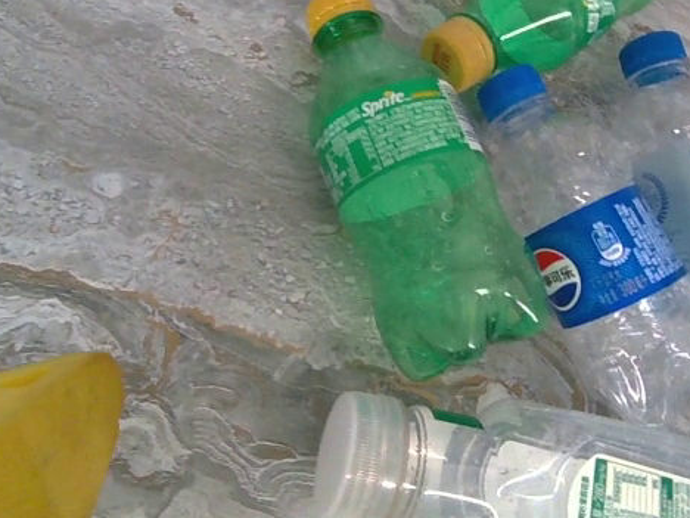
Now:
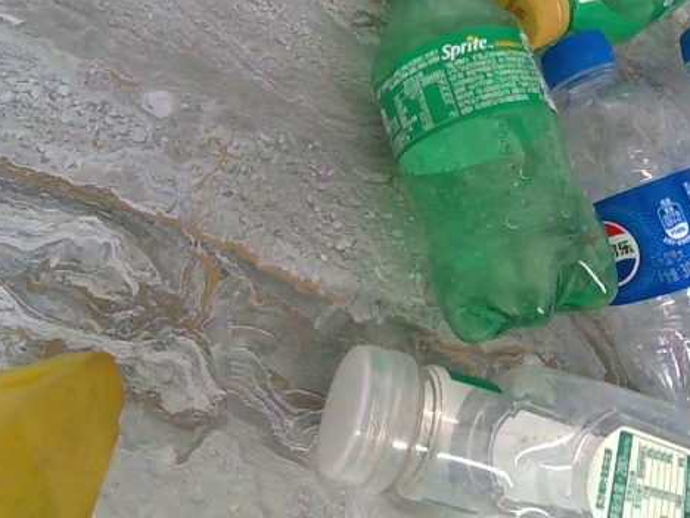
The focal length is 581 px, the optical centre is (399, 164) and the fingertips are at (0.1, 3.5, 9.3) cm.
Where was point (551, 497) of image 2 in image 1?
out of view
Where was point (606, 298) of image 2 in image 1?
[542, 326]
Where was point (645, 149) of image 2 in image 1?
[575, 176]
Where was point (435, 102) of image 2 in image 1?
[360, 157]
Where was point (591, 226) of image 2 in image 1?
[518, 260]
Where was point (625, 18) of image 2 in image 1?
[556, 47]
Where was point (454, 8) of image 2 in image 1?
[380, 63]
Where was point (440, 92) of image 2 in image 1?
[363, 147]
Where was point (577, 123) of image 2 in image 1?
[516, 154]
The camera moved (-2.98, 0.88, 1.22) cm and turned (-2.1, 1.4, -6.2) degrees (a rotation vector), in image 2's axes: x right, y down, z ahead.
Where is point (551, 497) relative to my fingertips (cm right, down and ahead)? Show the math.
In image 1: out of view, so can't triangulate
Estimated depth ≈ 17.2 cm
Right of the camera ≈ 4.6 cm
Down from the camera ≈ 10.0 cm
Offset = (right, down, depth) − fingertips = (4.6, 10.0, 17.2) − (0.1, 3.5, 9.3) = (4.5, 6.5, 7.9) cm
Between the fingers? no
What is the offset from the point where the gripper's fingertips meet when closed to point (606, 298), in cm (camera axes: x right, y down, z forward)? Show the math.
In image 1: (542, 326)
Lens distortion: small
Corrected for the turn = (542, 326) rotated by (2.1, -1.4, 6.2) degrees = (509, 316)
Disparity in x = 509 − 606 = -97 px
Pixels from centre = 509 − 399 = 110 px
Depth = (focal length × move right − pixels from centre × move ahead) ÷ disparity = (581 × (-2.98) − 110 × 1.22) ÷ (-97) = (-1731.38 − 134.2) ÷ (-97) = -1865.58 ÷ (-97) = 19.2 cm
Right of the camera = (x − centre x) × depth ÷ focal length = (606 − 399) × 19.2 ÷ 581 = 6.8 cm
Down from the camera = (y − centre y) × depth ÷ focal length = (298 − 164) × 19.2 ÷ 581 = 4.4 cm
Offset = (right, down, depth) − fingertips = (6.8, 4.4, 19.2) − (0.1, 3.5, 9.3) = (6.7, 0.9, 9.9) cm
Between the fingers? no
